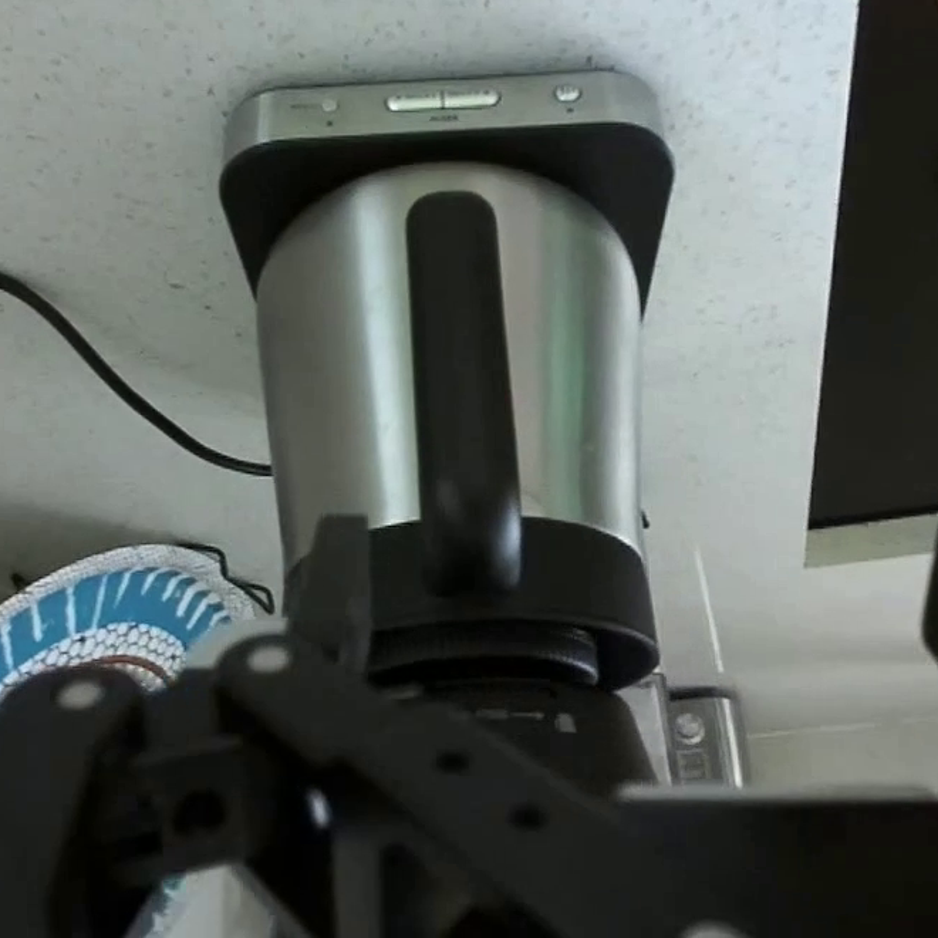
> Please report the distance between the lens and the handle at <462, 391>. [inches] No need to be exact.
About 11 inches.
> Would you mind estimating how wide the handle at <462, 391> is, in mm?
About 27 millimetres.
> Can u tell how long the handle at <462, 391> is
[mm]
About 119 millimetres.
